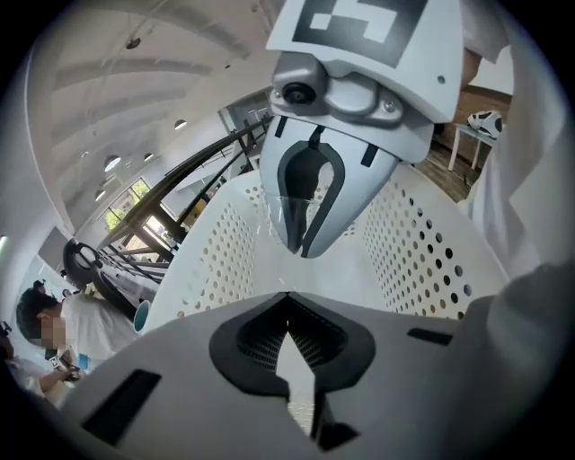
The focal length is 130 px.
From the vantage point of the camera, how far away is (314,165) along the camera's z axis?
0.129 m

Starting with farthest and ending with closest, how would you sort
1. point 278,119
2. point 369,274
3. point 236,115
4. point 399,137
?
point 236,115 → point 369,274 → point 278,119 → point 399,137

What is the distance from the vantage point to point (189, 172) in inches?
30.47

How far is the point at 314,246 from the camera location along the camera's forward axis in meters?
0.119

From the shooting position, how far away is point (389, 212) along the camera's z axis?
158 mm

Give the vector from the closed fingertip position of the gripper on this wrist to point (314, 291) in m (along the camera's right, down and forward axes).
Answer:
(0.052, 0.077, 0.145)

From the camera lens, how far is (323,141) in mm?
95

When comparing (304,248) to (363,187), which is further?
(304,248)

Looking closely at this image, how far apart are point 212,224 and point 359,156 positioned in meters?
0.194

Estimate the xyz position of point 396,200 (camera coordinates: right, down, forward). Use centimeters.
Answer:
(13.6, -3.2, 13.7)

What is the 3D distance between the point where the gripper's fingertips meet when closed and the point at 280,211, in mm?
67

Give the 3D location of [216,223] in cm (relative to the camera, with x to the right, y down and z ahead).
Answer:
(-10.3, -0.6, 19.2)

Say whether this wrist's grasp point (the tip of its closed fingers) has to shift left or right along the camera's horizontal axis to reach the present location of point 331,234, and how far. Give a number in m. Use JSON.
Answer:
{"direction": "right", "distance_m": 0.031}

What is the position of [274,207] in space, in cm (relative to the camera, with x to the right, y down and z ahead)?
(-1.0, -1.8, 11.8)

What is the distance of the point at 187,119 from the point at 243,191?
6.452 metres

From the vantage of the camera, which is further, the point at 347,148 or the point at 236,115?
the point at 236,115

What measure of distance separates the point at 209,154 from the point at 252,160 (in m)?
0.499

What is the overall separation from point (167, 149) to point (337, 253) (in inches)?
279.97

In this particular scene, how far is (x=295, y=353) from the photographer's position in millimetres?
181

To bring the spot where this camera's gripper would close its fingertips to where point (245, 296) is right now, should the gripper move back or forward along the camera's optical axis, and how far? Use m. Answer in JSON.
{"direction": "forward", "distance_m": 0.099}

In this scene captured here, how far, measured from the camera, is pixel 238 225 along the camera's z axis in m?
0.239

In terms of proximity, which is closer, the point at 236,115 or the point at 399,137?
the point at 399,137

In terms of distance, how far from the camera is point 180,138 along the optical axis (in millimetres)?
4047

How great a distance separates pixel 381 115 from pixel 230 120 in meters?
6.340

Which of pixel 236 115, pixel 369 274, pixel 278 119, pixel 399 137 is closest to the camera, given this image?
pixel 399 137

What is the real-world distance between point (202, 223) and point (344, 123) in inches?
7.57

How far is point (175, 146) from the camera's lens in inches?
164.33
